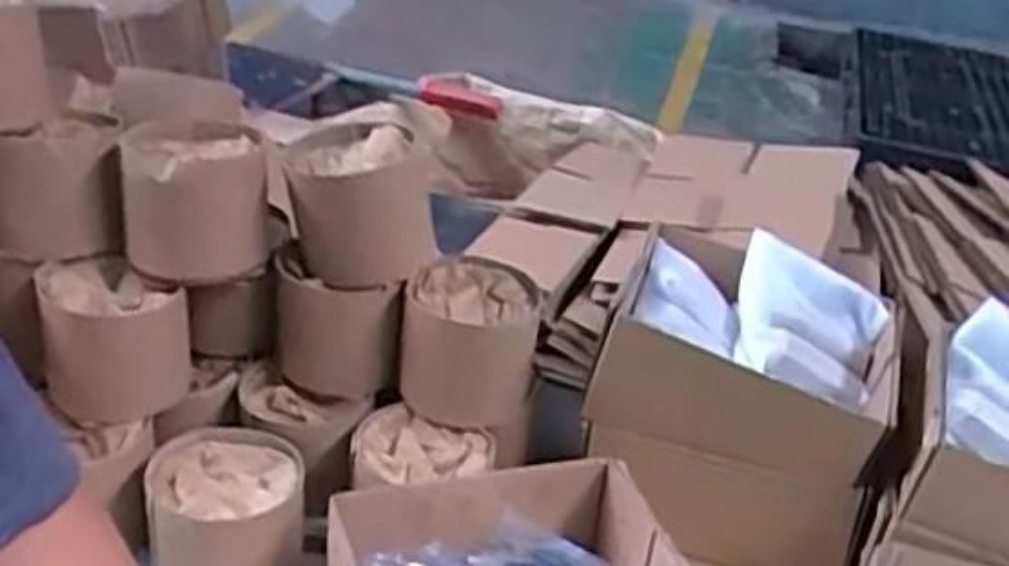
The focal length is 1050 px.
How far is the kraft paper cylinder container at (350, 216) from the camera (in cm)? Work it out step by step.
Endpoints: (360, 123), (360, 287)
Physical span ~ 11.3 cm
Apparent span = 287 - 123 = 164 px
Depth = focal length * physical span / apparent span = 1050 * 11.3 / 164 = 72.3 cm
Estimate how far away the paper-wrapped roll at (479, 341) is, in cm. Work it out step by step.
Endpoints: (469, 255), (469, 428)
Physical span ~ 12.2 cm
Apparent span = 428 - 255 = 173 px
Depth = focal length * physical span / apparent span = 1050 * 12.2 / 173 = 74.0 cm
